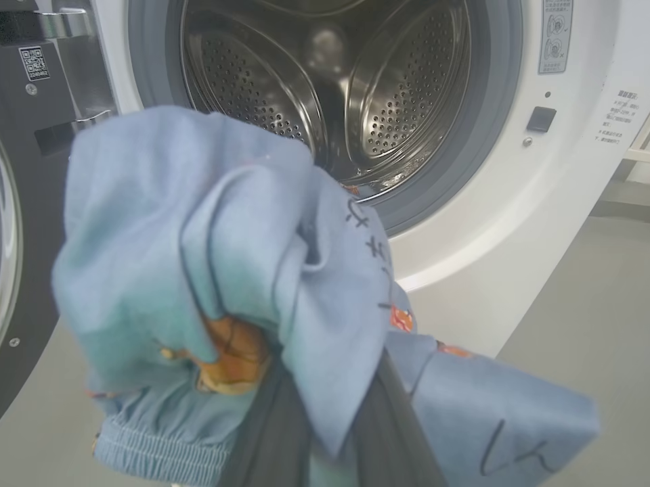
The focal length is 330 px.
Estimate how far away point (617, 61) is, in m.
0.26
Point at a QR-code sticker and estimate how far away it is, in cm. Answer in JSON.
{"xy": [34, 63], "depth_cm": 20.2}
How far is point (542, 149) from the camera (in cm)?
31.2
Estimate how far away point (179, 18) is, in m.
0.26
